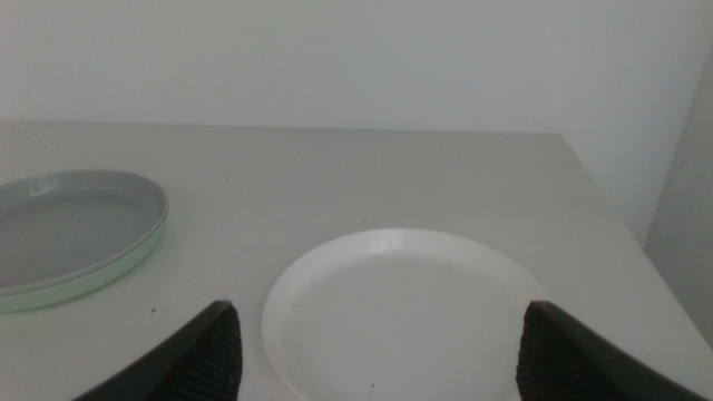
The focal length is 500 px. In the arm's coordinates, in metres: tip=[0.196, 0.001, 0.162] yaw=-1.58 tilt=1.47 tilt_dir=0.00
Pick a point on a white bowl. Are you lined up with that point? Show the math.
White bowl: at (402, 312)
Going straight down, the gripper lands: below the image
Error right in the image ~ 0.019 m
Error up in the image ~ 0.185 m
Image right, in the arm's axes = (cos(yaw), sin(yaw)) = (cos(-1.58), sin(-1.58)) = (-0.009, -1.000)
Image up, in the arm's axes = (-sin(yaw), cos(yaw)) = (1.000, -0.009)
Move = error right * image right + error up * image up = 0.019 * (-0.009, -1.000) + 0.185 * (1.000, -0.009) = (0.185, -0.021) m
Target = tip + move = (0.196, 0.001) + (0.185, -0.021) = (0.381, -0.020) m
Distance to move = sqrt(0.185**2 + (-0.021)**2) = 0.186 m
Lined up (within 0.02 m)? 0.186 >= 0.02, so no
